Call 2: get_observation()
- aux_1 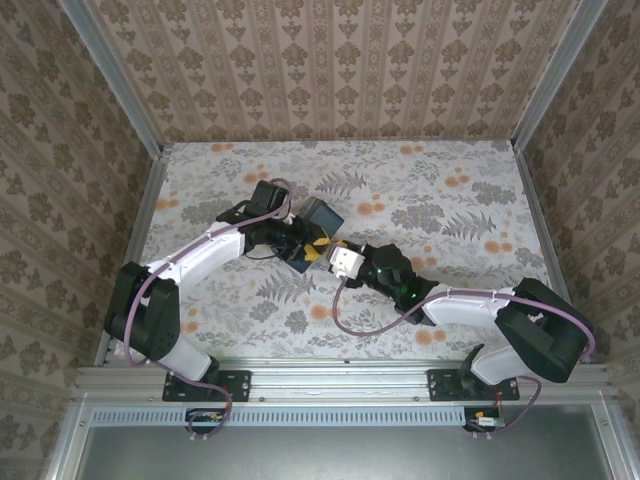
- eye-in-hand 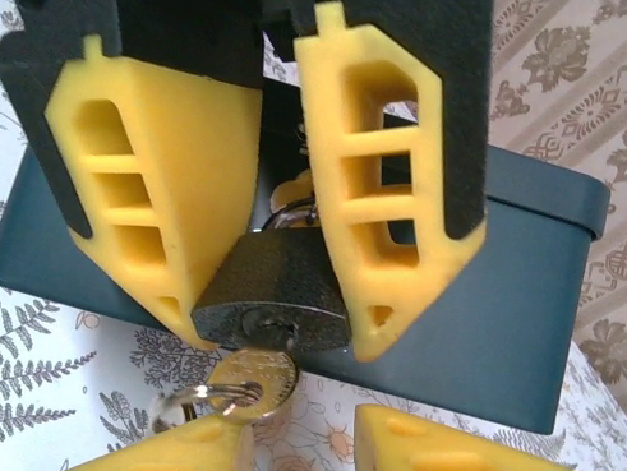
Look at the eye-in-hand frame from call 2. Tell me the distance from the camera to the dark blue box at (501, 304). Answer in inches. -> 5.4
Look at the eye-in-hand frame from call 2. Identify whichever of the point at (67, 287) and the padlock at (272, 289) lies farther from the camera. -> point at (67, 287)
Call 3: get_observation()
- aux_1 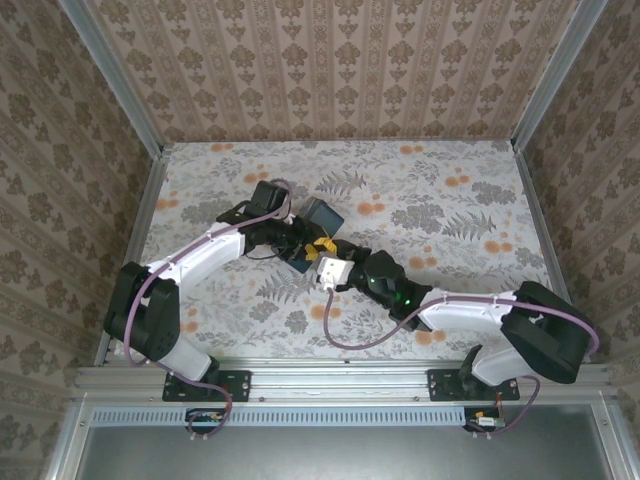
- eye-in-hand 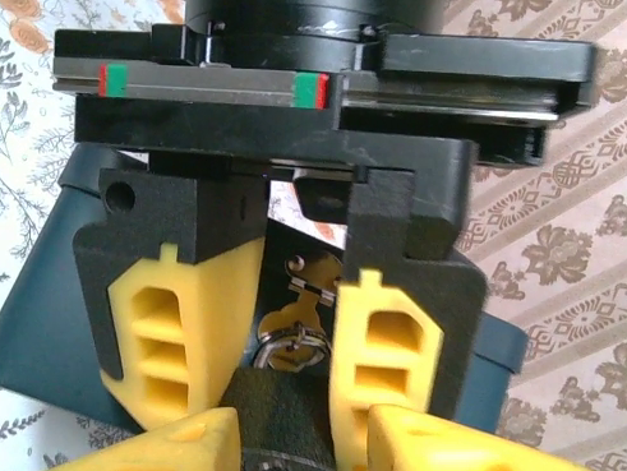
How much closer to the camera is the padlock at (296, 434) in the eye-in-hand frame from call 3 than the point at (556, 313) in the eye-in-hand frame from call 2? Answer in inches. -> 1.0
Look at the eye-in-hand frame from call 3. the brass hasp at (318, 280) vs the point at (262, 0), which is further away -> brass hasp at (318, 280)
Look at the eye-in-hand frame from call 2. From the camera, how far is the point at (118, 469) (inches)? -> 2.6
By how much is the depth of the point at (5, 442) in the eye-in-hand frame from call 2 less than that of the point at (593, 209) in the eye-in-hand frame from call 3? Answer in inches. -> 13.8
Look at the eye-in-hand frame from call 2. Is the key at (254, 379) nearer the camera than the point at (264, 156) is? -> yes
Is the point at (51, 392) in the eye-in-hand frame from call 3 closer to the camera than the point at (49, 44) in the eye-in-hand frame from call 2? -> no
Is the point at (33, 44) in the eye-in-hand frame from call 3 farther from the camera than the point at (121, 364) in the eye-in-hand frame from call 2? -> yes
